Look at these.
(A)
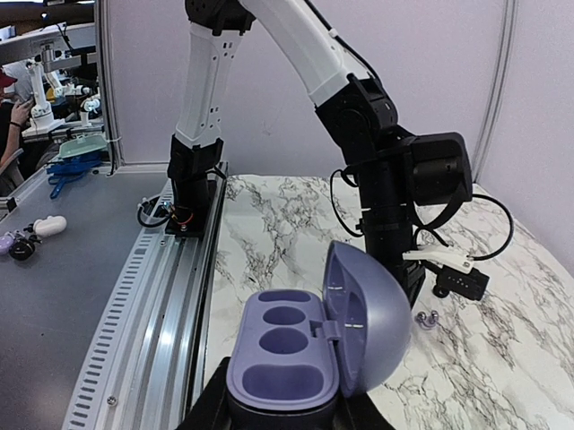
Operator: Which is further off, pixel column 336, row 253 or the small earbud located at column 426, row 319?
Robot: The small earbud located at column 426, row 319
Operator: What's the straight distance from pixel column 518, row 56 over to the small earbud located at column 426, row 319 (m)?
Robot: 0.746 metres
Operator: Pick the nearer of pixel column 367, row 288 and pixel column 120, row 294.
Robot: Pixel column 367, row 288
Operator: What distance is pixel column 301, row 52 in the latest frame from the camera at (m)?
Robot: 0.295 metres
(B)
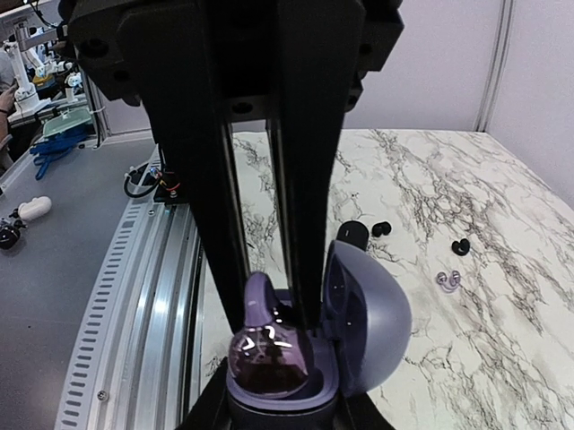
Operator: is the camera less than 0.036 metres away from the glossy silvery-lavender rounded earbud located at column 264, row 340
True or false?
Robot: False
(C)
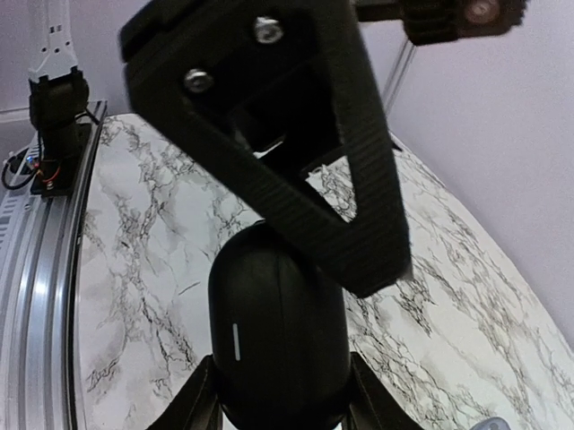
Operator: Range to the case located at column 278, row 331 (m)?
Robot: 0.072 metres
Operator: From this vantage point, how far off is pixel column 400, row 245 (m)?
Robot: 0.061 metres
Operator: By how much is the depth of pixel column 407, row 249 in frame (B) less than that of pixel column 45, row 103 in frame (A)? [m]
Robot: 0.583 metres
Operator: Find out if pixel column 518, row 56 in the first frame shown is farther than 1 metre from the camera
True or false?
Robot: False
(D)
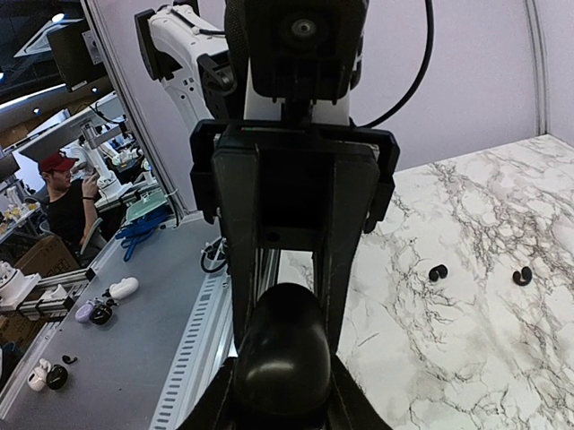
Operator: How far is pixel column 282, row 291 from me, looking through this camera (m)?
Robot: 0.099 metres
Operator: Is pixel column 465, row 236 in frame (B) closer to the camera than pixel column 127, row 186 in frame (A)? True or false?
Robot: True
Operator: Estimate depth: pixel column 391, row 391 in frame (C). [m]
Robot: 0.272 metres
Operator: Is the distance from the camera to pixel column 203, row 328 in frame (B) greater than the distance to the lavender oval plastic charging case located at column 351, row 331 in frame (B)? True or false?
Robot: True
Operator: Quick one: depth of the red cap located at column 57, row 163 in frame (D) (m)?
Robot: 1.440 metres
